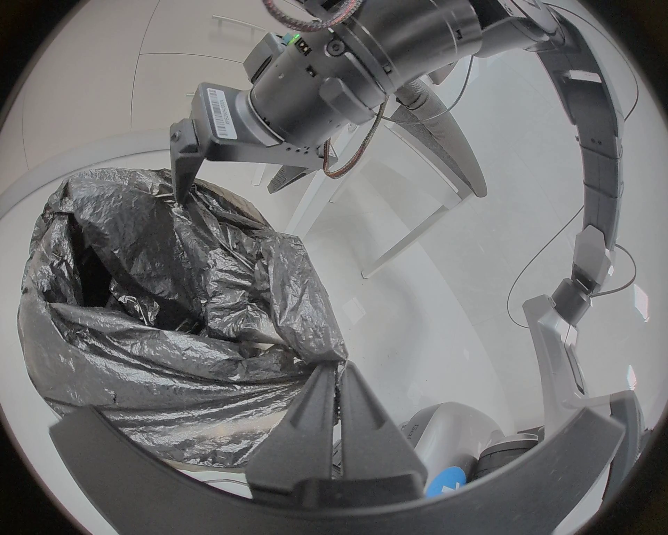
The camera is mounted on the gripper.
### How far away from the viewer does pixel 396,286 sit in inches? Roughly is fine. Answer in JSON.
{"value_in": 28}

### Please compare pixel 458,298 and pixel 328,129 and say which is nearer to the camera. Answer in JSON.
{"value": "pixel 328,129"}

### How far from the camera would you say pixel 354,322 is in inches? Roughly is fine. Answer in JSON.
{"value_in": 20}

